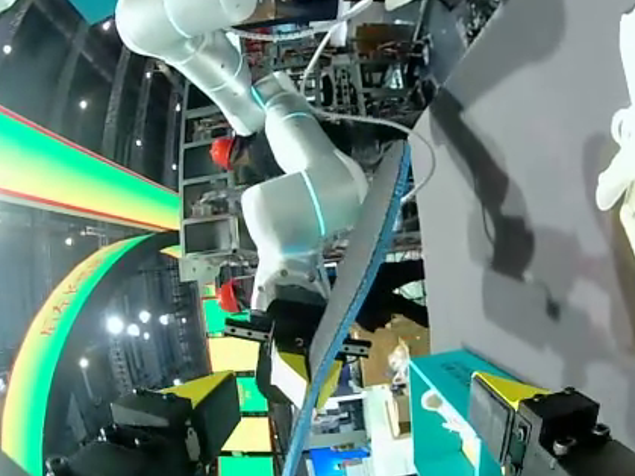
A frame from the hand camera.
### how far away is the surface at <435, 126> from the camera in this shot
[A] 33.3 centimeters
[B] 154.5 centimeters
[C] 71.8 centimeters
[C]

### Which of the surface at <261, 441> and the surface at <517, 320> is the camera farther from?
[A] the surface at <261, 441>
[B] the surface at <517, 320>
[A]

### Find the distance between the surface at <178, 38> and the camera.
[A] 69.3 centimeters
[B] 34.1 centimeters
[B]

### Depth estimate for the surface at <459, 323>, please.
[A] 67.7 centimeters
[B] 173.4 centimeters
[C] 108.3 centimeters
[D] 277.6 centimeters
[A]

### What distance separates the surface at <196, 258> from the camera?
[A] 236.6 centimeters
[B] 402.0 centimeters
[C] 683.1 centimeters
[A]

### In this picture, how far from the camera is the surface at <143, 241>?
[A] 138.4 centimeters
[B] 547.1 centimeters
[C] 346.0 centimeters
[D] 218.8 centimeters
[B]

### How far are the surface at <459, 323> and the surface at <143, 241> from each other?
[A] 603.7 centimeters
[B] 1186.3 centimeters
[A]

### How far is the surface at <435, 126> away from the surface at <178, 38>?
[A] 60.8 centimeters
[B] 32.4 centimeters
[A]

